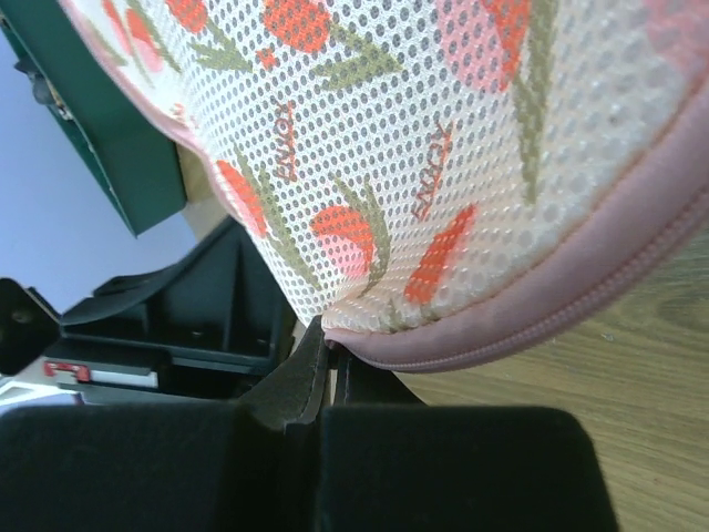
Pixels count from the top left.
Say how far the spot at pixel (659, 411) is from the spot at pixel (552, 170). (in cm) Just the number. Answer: 12.9
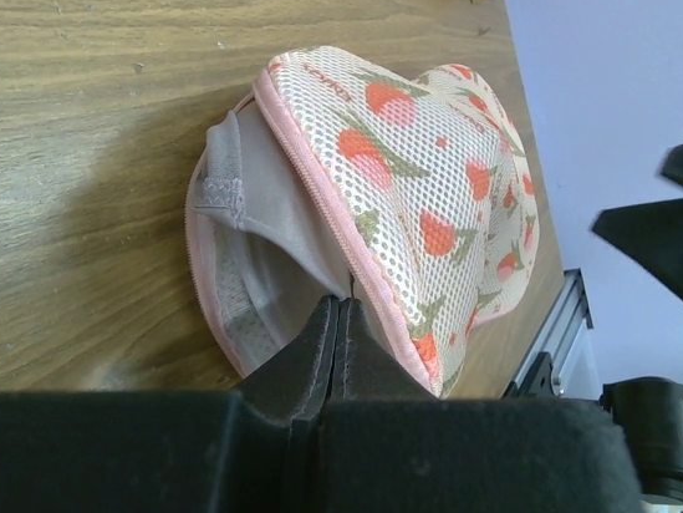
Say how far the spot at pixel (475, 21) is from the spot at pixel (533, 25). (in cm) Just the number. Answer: 15.1
